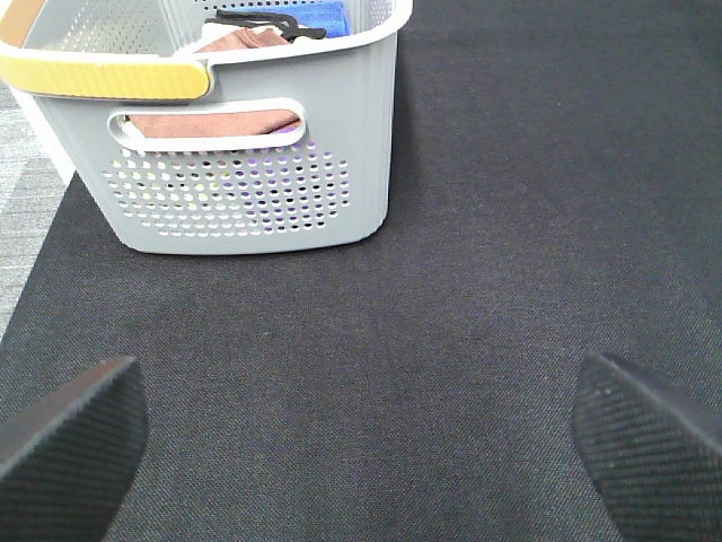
Query: Locate the grey holey plastic basket with one point.
Result: (243, 169)
